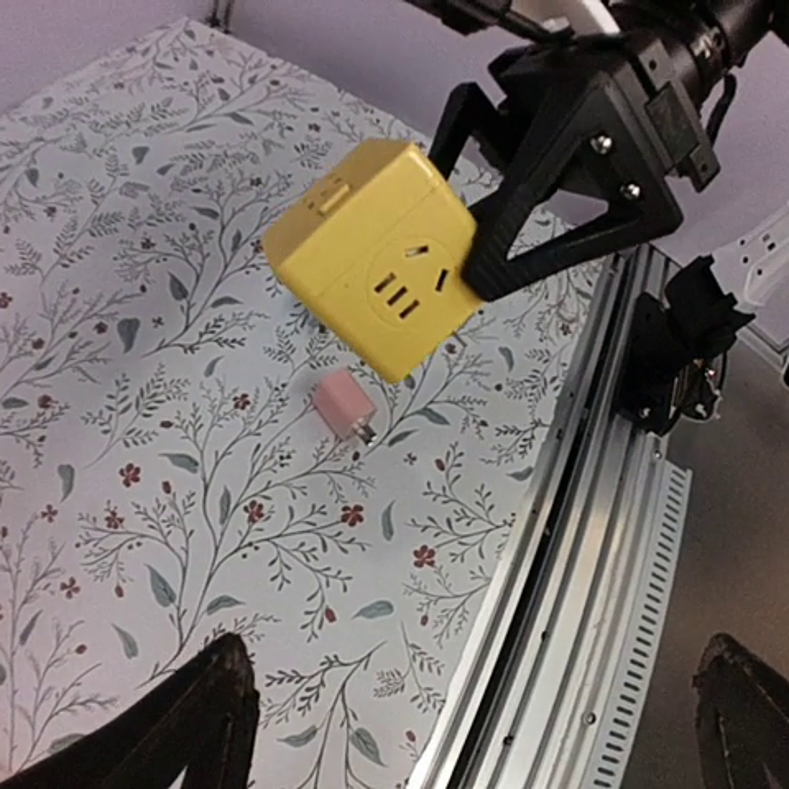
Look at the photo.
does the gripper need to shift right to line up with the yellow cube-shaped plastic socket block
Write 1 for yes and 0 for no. 0
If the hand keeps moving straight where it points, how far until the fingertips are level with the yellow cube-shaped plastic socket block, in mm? 105
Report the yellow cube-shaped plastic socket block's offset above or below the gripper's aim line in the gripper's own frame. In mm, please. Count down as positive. -55
